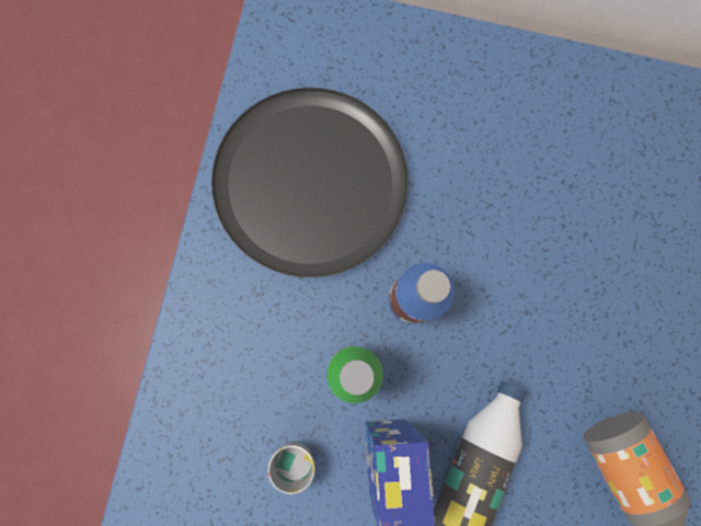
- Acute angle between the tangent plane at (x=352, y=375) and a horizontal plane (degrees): 0
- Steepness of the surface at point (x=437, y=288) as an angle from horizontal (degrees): 0
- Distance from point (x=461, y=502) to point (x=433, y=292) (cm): 23
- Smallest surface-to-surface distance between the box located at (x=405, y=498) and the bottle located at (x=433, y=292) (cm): 11
